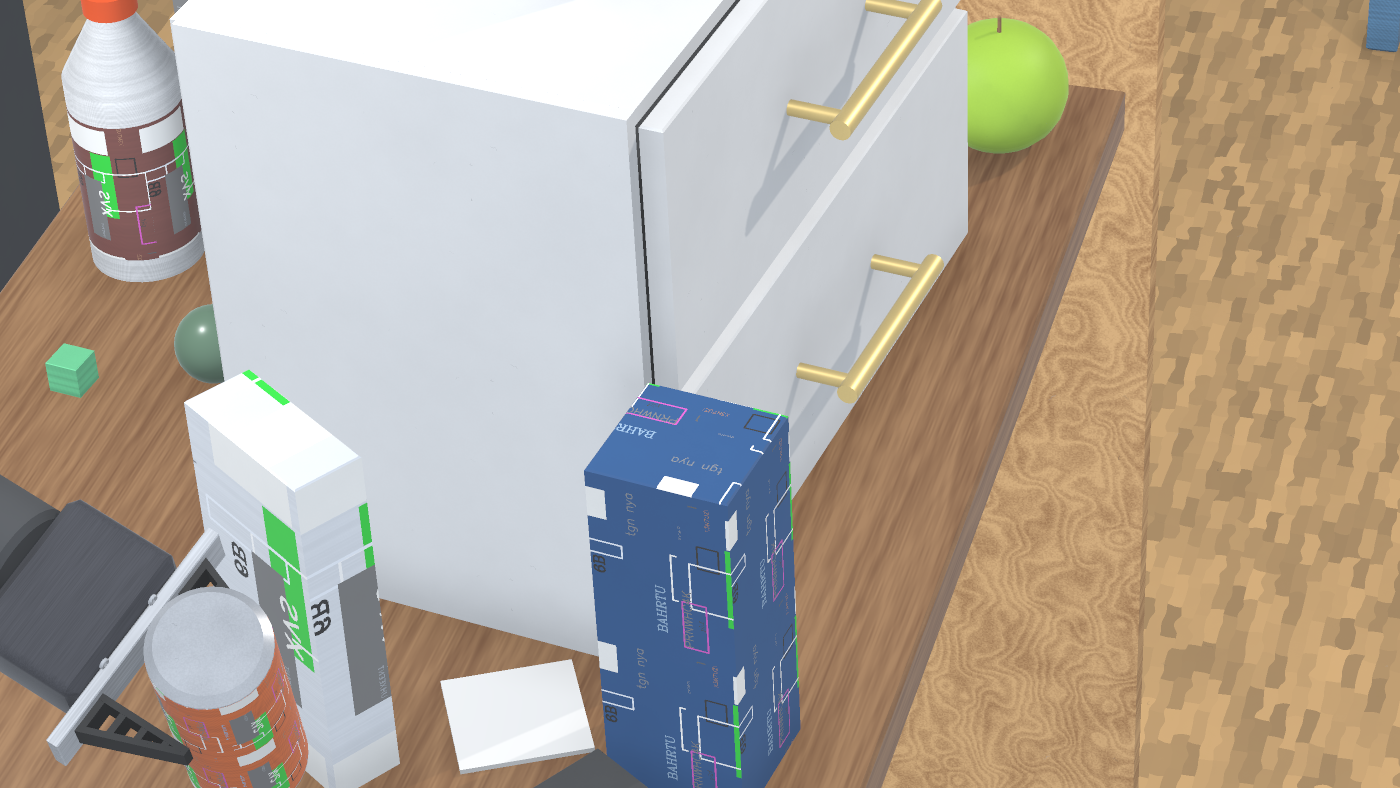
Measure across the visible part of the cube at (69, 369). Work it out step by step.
Actual span ≈ 3.0 cm
Opposite edges: (45, 363), (98, 377)
Span in the image = √((98 - 45)² + (377 - 363)²) = 55 px
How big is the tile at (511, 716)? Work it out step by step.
Actual span ≈ 6.5 cm
Opposite edges: (450, 727), (583, 705)
Span in the image = √((583 - 450)² + (727 - 705)²) = 135 px
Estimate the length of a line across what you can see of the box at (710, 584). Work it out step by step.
Actual span ≈ 9.7 cm
Opposite edges: (593, 589), (794, 582)
Span in the image = √((794 - 593)² + (589 - 582)²) = 201 px
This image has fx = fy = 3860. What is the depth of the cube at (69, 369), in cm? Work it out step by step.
Depth = focal length × actual span / span in the image = 3860 × 3.0 / 55 = 210.5 cm
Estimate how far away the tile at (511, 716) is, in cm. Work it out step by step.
Depth = focal length × actual span / span in the image = 3860 × 6.5 / 135 = 185.9 cm
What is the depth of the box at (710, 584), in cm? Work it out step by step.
Depth = focal length × actual span / span in the image = 3860 × 9.7 / 201 = 186.3 cm
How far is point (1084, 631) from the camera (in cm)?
260.0
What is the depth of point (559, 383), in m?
1.796
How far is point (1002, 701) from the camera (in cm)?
266.0
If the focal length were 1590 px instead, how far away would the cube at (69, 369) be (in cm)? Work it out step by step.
Depth = focal length × actual span / span in the image = 1590 × 3.0 / 55 = 86.7 cm
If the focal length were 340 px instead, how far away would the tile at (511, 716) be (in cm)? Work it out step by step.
Depth = focal length × actual span / span in the image = 340 × 6.5 / 135 = 16.4 cm
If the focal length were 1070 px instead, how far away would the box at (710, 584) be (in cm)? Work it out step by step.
Depth = focal length × actual span / span in the image = 1070 × 9.7 / 201 = 51.6 cm
